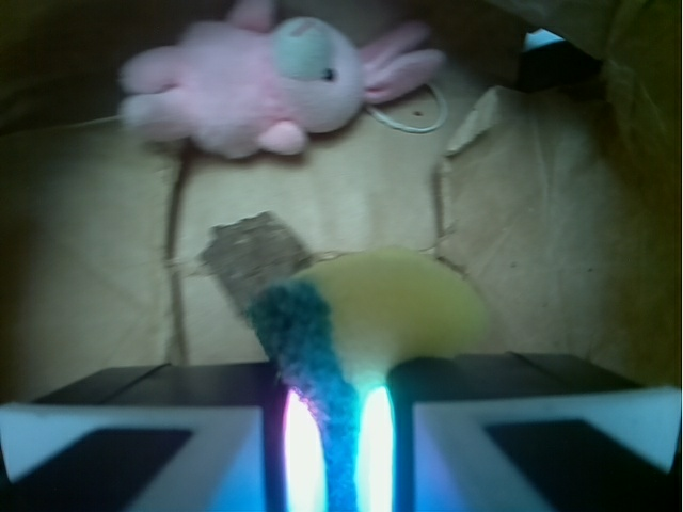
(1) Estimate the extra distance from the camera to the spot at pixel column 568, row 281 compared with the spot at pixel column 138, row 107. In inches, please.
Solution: ~1.7 in
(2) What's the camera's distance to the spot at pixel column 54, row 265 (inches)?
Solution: ~5.0 in
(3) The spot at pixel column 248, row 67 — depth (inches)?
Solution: ~4.3 in
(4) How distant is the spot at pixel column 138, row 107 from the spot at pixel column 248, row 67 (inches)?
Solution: ~1.4 in
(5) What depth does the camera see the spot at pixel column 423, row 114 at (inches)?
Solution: ~5.6 in
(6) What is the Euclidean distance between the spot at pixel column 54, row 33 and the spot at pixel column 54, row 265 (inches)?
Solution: ~3.2 in
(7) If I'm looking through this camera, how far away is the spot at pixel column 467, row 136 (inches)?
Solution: ~4.8 in
